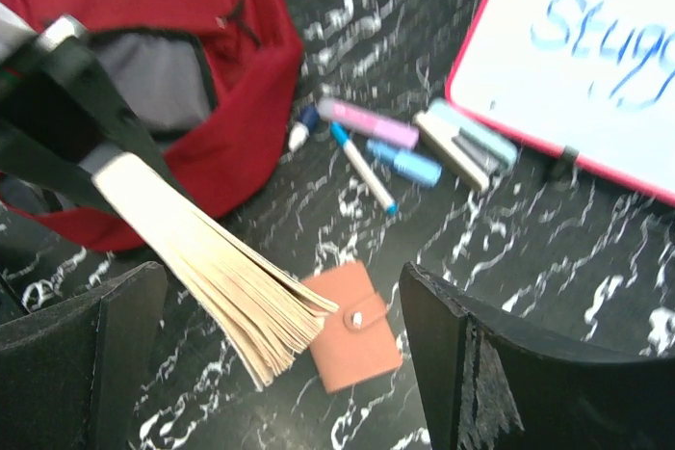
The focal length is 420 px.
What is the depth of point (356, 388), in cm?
38.6
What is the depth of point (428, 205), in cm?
43.2
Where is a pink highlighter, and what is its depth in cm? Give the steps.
Location: (369, 122)
Edge pixels: (317, 105), (417, 140)
Apparent size = sqrt((417 - 317)^2 + (140 - 105)^2) = 106 px
Actual size ≈ 11.9 cm
Depth = focal length * actual size / apparent size = 420 * 11.9 / 106 = 47.2 cm
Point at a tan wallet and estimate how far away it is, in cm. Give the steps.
Location: (354, 351)
Edge pixels: (326, 271), (367, 379)
Apparent size = sqrt((367 - 326)^2 + (379 - 271)^2) = 116 px
Actual size ≈ 10.4 cm
Depth = focal length * actual size / apparent size = 420 * 10.4 / 116 = 37.7 cm
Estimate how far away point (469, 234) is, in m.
0.418
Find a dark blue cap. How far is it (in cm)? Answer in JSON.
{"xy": [309, 117], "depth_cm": 46.5}
